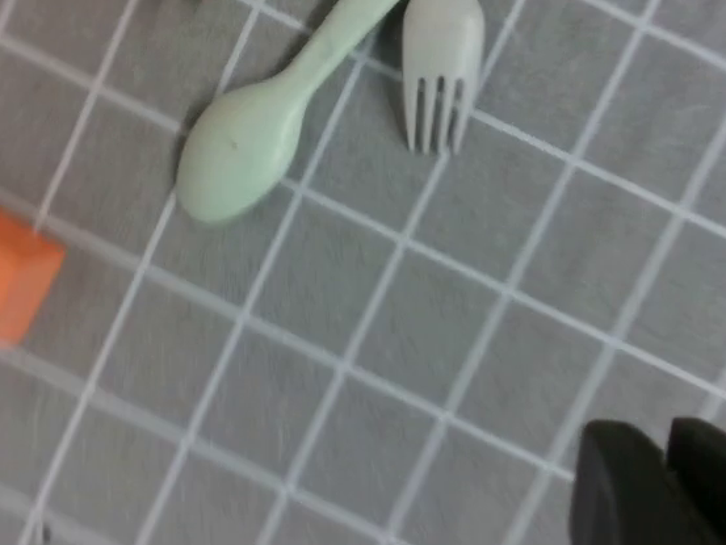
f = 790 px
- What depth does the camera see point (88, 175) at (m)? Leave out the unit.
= 0.284
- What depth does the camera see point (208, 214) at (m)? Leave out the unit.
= 0.283
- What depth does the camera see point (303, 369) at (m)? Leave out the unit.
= 0.285
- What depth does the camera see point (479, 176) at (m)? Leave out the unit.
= 0.279
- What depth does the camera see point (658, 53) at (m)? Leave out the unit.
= 0.272
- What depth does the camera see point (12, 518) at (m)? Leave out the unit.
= 0.294
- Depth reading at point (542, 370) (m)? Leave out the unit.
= 0.282
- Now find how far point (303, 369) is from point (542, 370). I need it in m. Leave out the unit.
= 0.085
